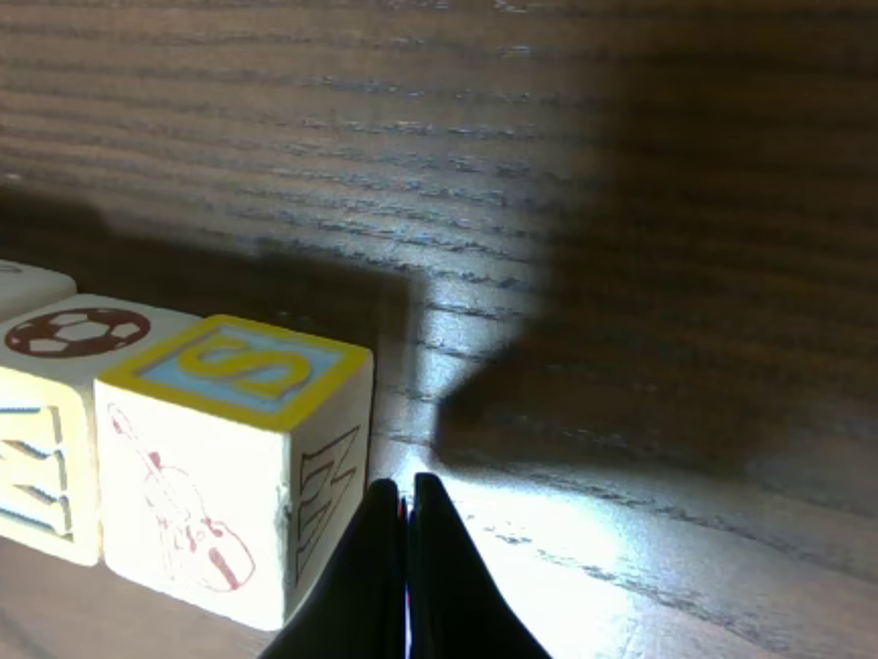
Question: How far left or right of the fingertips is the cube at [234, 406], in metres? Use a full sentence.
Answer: The lateral shift required before the jaws line up with the cube at [234, 406] is 0.019 m to the left.

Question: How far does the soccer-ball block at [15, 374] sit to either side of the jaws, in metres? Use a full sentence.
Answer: Relative to the jaws, the side-to-side position of the soccer-ball block at [15, 374] is 0.051 m to the left.

